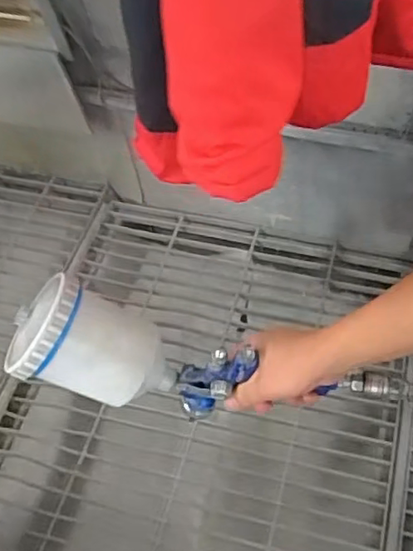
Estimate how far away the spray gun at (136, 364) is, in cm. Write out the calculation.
Endpoints: (46, 280), (383, 391)
Real size ≈ 36.2 cm
Apparent size = sqrt((383 - 46)^2 + (391 - 280)^2) = 355 px
Focal length ≈ 600 px
Distance from the camera = focal length * real size / apparent size = 600 * 36.2 / 355 = 61.2 cm
